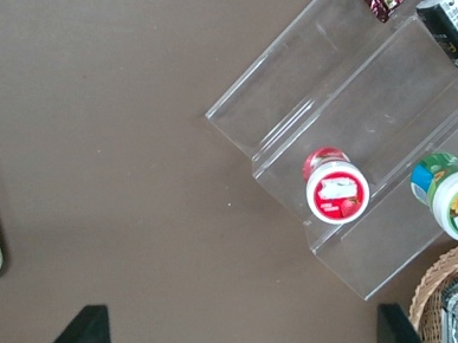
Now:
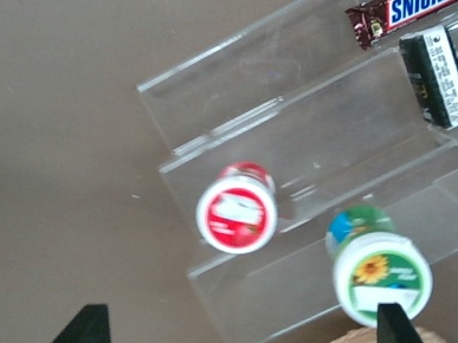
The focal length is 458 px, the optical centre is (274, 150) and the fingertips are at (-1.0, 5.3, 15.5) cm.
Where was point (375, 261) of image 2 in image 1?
out of view
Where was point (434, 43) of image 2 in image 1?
[450, 6]
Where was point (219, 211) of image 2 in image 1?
[324, 194]
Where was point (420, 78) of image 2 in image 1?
[446, 37]
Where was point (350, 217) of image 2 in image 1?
[427, 166]
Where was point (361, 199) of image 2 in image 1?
[426, 149]
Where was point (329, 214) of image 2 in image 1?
[404, 169]
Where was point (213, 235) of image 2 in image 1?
[325, 215]
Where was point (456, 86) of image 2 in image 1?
out of view
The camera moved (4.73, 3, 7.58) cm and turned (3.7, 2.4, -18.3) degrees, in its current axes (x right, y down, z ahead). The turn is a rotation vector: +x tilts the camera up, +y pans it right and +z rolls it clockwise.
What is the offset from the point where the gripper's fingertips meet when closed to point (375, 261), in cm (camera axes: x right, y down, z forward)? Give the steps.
Match in image 1: out of view, so can't triangulate
Estimated depth ~ 26.4 cm
Right of the camera = (x - centre x) * depth / focal length = (375 - 274) * 26.4 / 458 = 5.8 cm
Down from the camera = (y - centre y) * depth / focal length = (261 - 150) * 26.4 / 458 = 6.4 cm
From the fingertips = (right, down, depth) - fingertips = (5.8, 6.4, 26.4) - (-1.0, 5.3, 15.5) = (6.8, 1.1, 10.9) cm
Between the fingers? no
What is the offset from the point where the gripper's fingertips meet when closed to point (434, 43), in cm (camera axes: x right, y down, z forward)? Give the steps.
Match in image 1: (450, 6)
Lens distortion: small
With the camera's turn undone = (450, 6) rotated by (-3.7, -2.4, 18.3) degrees = (457, 97)
Shift in y = 97 - 43 = 54 px
Pixels from centre = 97 - 150 = -53 px
Depth = (focal length * move down - pixels from centre * move ahead) / shift = (458 * 3 - (-53) * 7.58) / 54 = (1374 - (-401.74)) / 54 = 1775.74 / 54 = 32.9 cm
Right of the camera ~ 11.6 cm
Down from the camera ~ -7.8 cm
From the fingertips = (right, down, depth) - fingertips = (11.6, -7.8, 32.9) - (-1.0, 5.3, 15.5) = (12.6, -13.1, 17.4) cm
Between the fingers? no
